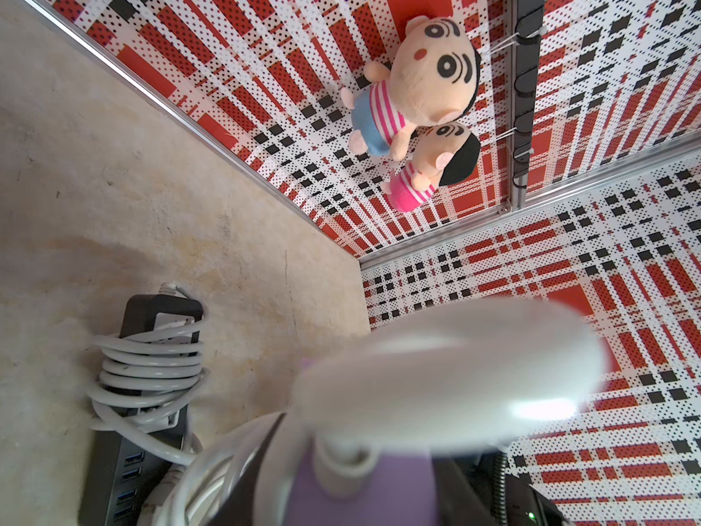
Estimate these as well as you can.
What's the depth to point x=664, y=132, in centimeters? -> 64.6 cm
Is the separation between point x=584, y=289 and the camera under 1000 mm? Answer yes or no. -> yes
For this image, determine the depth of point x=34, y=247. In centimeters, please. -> 23.1 cm
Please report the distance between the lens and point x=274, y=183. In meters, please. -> 0.618 m
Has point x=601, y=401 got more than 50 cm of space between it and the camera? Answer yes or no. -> yes
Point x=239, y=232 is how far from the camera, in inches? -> 17.9 in
